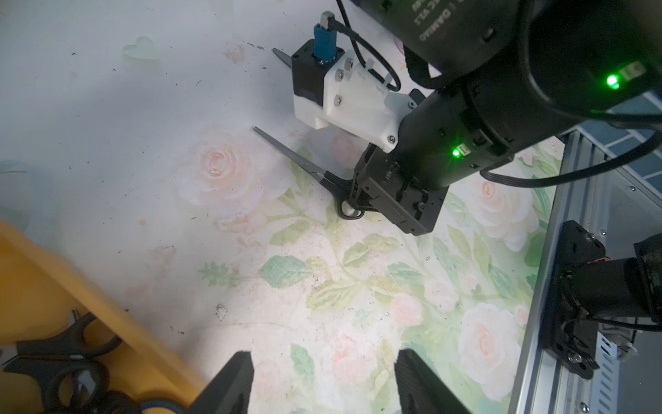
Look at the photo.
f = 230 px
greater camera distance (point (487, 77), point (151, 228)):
point (151, 228)
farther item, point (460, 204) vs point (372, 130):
point (460, 204)
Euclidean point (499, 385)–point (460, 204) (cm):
19.8
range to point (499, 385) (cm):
25.3
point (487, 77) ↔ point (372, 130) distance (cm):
6.8
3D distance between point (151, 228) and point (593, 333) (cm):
50.9
